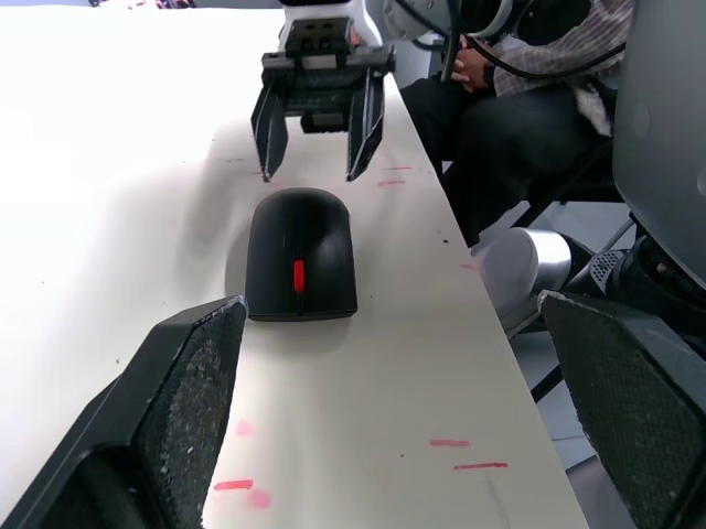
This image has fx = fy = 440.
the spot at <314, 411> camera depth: 7.6 inches
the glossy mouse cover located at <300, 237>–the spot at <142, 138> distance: 9.0 inches
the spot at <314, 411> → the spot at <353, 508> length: 1.7 inches
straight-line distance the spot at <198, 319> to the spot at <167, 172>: 11.7 inches
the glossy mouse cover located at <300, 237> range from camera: 9.4 inches
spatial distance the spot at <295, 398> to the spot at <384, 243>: 4.7 inches
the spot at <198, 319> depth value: 3.0 inches
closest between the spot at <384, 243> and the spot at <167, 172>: The spot at <384, 243>
